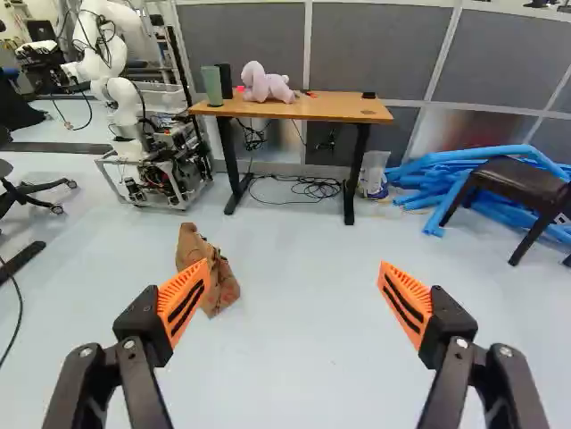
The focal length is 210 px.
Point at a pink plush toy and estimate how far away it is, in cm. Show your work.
Location: (265, 85)
Endpoints: (241, 81), (287, 82)
Size in the image = sqrt((287 - 241)^2 + (82 - 81)^2) = 46 px
Real size: about 25.2 cm
Depth = focal length * real size / size in the image = 210 * 25.2 / 46 = 115.0 cm
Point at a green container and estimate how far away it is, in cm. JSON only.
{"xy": [211, 87], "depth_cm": 107.1}
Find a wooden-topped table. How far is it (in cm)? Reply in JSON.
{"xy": [335, 108], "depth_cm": 116.0}
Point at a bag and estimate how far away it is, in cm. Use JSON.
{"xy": [222, 284], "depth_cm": 91.7}
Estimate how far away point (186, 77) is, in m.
1.46
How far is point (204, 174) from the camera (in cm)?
176.3
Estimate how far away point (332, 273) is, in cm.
119.2
